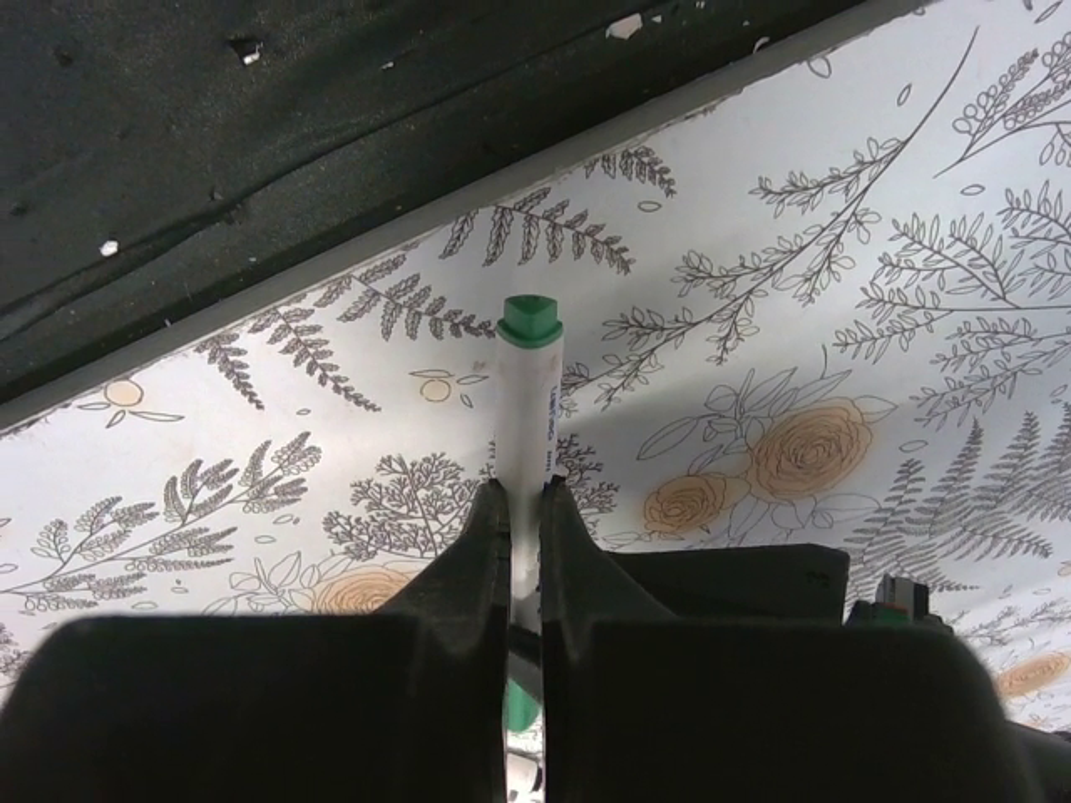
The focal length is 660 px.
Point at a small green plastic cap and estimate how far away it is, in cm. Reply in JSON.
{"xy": [529, 325], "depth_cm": 11.8}
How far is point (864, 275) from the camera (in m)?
0.165
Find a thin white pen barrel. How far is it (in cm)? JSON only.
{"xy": [529, 372], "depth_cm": 12.1}
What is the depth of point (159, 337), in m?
0.149
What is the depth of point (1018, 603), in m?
0.280
